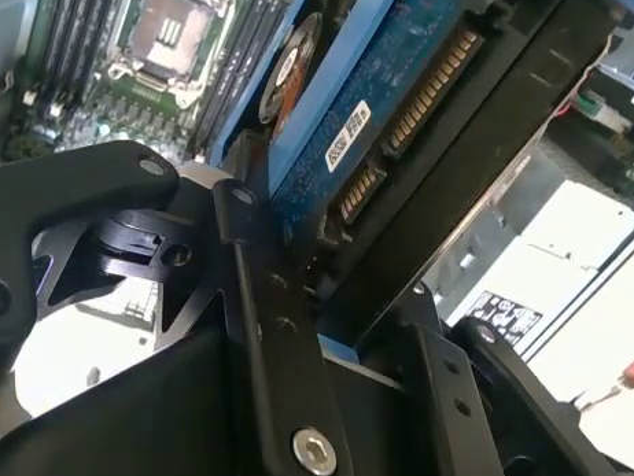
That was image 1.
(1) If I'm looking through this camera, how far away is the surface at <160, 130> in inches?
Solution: 17.0 inches.
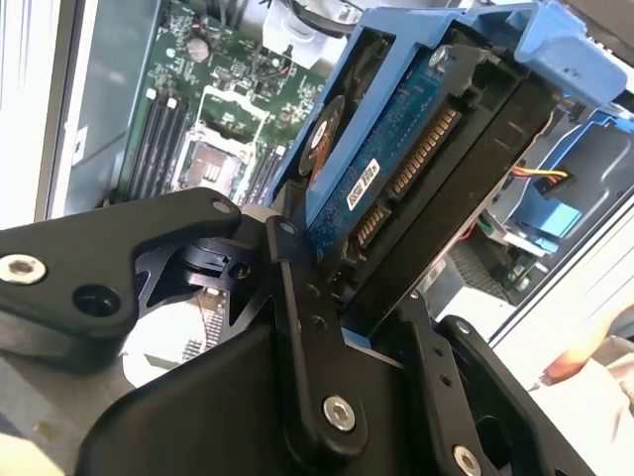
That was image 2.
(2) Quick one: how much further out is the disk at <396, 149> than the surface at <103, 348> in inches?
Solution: 1.5 inches.
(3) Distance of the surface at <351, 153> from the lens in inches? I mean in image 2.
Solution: 4.6 inches.
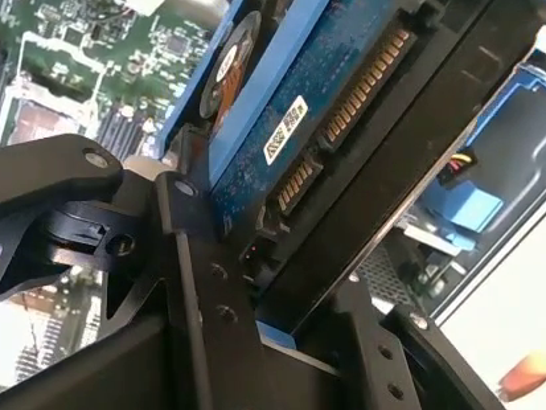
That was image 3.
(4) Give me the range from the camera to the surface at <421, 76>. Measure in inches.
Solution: 3.5 inches.
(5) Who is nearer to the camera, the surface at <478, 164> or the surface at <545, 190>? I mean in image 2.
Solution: The surface at <478, 164>.
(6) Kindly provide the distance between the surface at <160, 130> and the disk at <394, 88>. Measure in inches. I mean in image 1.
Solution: 14.4 inches.
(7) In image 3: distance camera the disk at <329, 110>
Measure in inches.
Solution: 3.9 inches.
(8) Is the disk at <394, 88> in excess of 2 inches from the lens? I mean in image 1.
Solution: Yes.
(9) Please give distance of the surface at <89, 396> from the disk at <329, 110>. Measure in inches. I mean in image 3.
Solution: 2.5 inches.
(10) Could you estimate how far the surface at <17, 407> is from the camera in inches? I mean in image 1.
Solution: 2.4 inches.
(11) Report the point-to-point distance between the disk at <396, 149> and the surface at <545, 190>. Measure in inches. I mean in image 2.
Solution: 9.0 inches.
